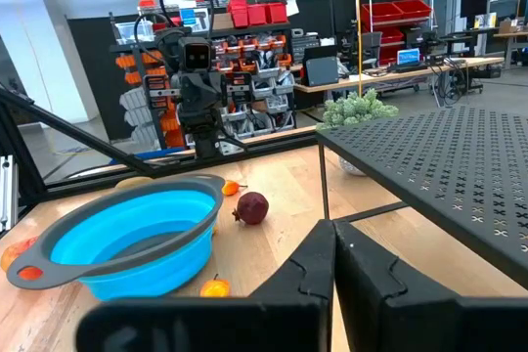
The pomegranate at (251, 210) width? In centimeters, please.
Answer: It measures about 3.9 centimeters.
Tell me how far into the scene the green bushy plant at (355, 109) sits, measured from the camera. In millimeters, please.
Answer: 531 millimeters, roughly.
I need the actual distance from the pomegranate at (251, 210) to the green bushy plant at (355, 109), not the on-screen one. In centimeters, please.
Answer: Straight line: 25.6 centimeters.
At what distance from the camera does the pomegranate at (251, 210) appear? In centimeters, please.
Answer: The depth is 39.8 centimeters.
